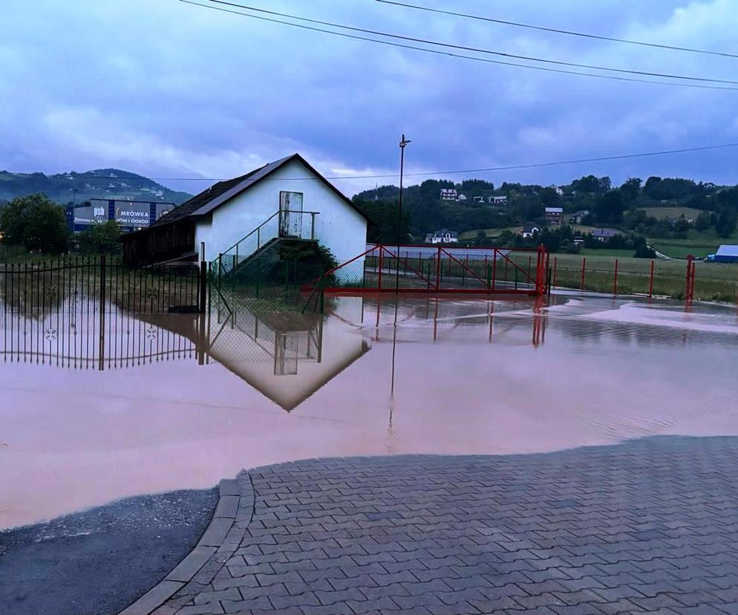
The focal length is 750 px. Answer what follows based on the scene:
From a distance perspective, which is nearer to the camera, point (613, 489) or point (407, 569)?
point (407, 569)

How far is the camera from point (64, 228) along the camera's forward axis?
61.2m

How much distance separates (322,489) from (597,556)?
2.27m

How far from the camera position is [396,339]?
1655 cm

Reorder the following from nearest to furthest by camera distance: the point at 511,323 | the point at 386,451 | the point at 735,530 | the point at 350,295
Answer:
the point at 735,530 → the point at 386,451 → the point at 511,323 → the point at 350,295

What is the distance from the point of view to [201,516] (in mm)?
5562

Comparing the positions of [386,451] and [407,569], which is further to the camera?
[386,451]

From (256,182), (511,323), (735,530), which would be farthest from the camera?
(256,182)

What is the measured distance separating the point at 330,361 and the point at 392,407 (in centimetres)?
379

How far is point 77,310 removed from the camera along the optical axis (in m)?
21.0

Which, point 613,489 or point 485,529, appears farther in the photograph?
point 613,489

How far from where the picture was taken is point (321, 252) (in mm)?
37969

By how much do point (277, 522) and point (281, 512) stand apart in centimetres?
21

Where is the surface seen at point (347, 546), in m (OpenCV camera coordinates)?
(-0.14, 1.61, 5.03)

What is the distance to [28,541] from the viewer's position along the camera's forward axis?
504 cm

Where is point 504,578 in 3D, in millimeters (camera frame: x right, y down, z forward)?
(839, 1675, 4613)

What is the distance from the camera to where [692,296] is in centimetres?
3681

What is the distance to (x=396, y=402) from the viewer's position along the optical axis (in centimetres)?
979

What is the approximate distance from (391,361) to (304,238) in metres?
25.4

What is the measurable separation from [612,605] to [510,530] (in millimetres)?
1193

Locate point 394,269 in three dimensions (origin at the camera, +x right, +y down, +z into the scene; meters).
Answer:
(2.14, -3.13, 62.31)

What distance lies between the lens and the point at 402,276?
51812 mm

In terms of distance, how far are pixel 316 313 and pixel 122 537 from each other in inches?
659
